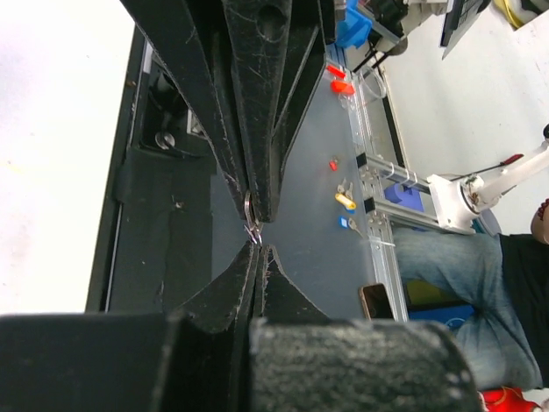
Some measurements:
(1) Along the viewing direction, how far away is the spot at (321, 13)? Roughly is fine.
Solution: 0.13m
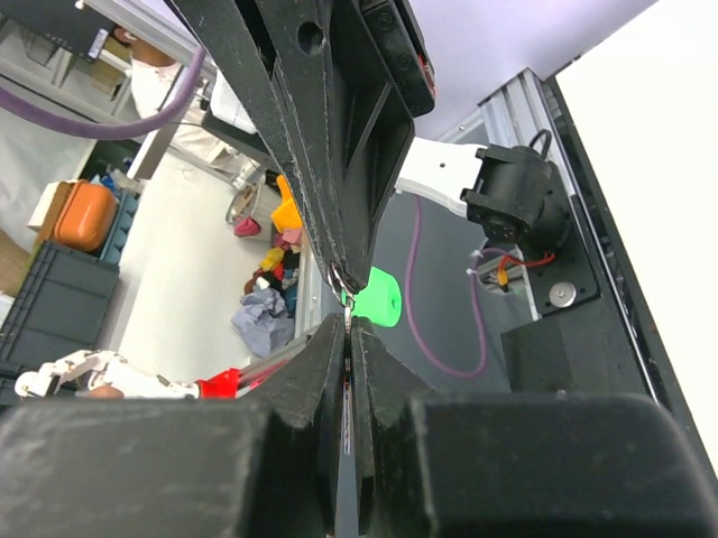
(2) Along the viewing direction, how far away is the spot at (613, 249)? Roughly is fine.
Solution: 0.47m
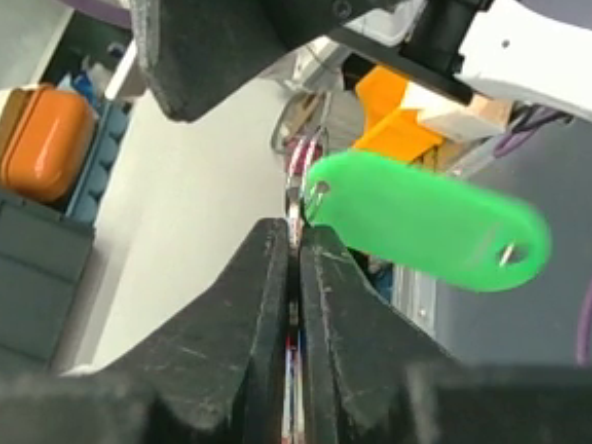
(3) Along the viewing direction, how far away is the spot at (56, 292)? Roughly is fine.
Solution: 2.19m
